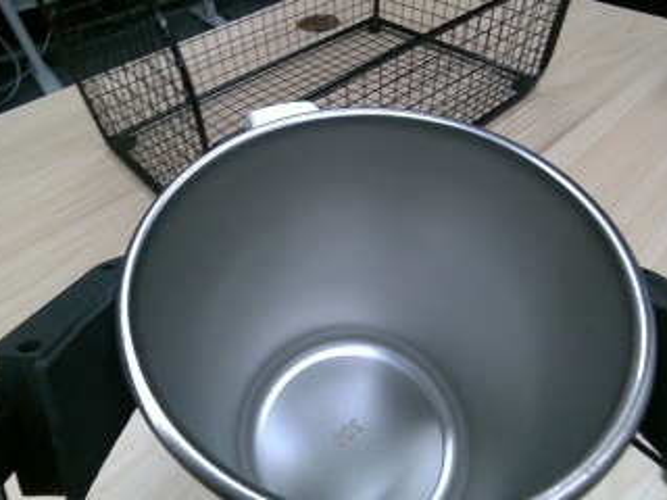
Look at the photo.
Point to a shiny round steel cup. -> 386,313
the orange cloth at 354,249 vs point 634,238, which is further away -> Not in this picture
